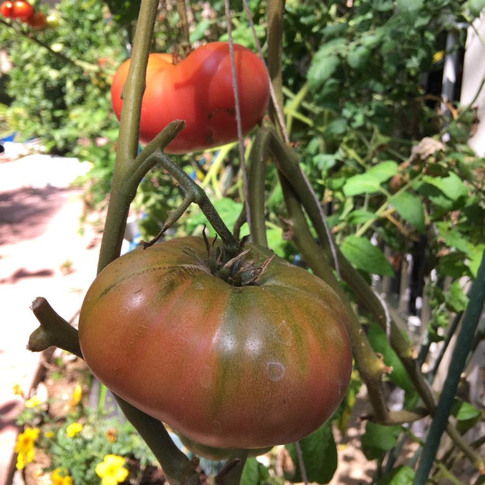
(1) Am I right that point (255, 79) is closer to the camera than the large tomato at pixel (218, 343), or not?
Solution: No
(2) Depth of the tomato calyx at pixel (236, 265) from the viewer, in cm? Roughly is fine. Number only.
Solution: 28
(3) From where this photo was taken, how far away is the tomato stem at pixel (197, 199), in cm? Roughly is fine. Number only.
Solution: 25
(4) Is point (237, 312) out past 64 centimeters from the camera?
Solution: No
